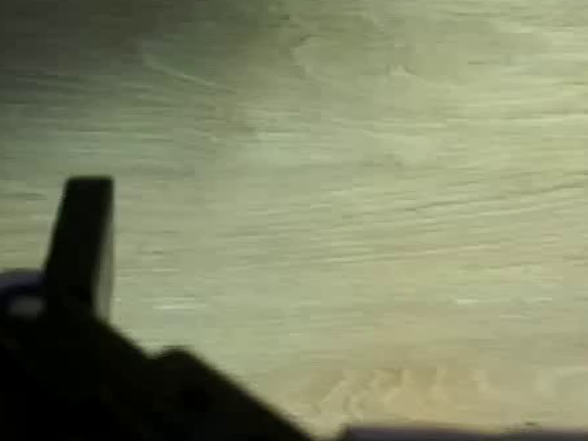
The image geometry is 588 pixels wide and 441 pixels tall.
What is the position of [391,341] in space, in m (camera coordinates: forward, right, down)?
(0.369, 0.035, 0.044)

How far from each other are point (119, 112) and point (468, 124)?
0.109m

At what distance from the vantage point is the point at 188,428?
8.9 centimetres

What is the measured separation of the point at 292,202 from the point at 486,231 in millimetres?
74

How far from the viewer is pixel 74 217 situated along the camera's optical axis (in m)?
0.140

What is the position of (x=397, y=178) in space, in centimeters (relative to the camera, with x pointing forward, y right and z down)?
(31.0, 3.2, -1.4)

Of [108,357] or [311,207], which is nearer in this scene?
[108,357]

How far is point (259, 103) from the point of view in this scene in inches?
10.79

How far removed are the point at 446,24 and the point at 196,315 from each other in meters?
0.128

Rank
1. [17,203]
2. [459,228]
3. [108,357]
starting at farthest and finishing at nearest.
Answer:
[459,228] > [17,203] > [108,357]

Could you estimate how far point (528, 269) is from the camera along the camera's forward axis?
36.0 centimetres

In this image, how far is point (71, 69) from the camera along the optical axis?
248 millimetres

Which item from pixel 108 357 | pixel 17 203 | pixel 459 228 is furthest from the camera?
pixel 459 228

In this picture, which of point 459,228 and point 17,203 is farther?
point 459,228

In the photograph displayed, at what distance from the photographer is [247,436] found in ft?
0.295

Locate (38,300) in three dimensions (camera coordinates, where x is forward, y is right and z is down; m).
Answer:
(0.116, -0.031, 0.010)

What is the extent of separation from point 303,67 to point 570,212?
123 millimetres

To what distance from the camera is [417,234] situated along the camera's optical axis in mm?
332

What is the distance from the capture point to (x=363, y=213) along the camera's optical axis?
318mm

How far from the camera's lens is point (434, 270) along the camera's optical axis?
346 mm

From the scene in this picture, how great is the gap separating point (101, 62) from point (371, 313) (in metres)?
0.150

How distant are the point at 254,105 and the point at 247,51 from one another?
0.062ft
